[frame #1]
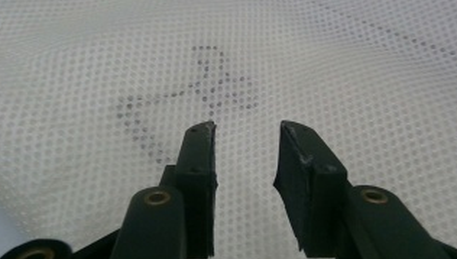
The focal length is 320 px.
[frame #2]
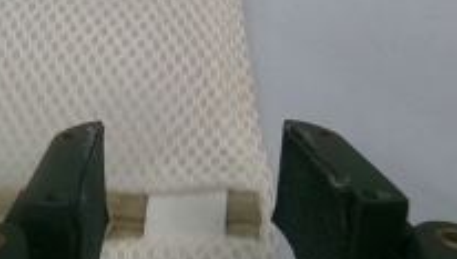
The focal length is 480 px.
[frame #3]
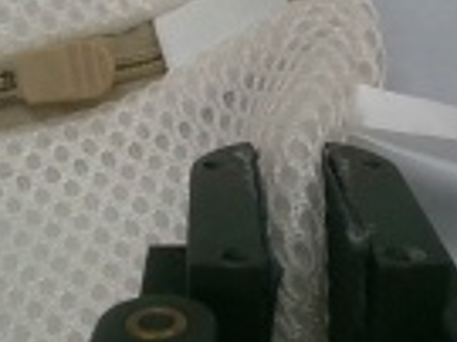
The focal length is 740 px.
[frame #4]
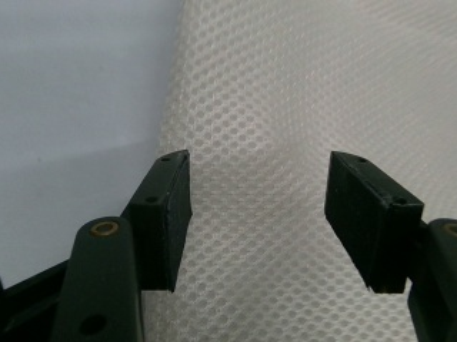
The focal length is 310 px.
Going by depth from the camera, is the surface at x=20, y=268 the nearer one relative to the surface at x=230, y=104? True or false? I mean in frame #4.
True.
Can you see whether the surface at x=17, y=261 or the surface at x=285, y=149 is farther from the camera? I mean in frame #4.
That would be the surface at x=285, y=149.
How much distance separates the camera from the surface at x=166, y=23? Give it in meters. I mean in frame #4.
I'd say 0.156 m.
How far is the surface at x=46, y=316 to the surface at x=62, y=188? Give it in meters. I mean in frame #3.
Roughly 0.021 m.
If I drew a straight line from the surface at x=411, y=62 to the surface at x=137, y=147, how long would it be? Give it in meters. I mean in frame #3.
Just about 0.054 m.
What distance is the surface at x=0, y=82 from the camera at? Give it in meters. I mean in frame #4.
Depth: 0.129 m.
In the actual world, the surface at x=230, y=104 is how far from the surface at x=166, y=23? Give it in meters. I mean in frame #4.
0.055 m
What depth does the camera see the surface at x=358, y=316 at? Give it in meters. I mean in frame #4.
0.133 m, roughly.
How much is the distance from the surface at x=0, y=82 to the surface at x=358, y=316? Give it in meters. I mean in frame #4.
Estimated: 0.182 m.
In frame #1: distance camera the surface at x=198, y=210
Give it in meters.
Approximately 0.076 m.
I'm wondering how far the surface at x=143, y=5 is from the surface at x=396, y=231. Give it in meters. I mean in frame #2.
roughly 0.151 m
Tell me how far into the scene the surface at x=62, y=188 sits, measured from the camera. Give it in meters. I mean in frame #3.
Maybe 0.120 m.
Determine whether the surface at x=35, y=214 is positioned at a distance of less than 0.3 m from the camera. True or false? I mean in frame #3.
True.
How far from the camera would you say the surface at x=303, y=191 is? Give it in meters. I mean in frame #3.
Roughly 0.101 m.
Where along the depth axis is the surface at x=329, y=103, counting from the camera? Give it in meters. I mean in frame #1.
0.205 m.
